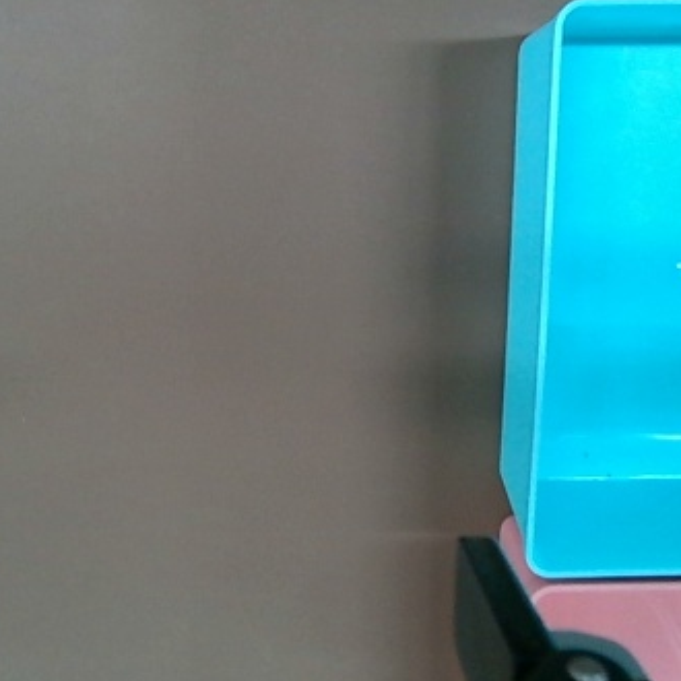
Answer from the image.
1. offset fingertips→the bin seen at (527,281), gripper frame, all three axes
right 157 mm, up 14 mm, forward 303 mm
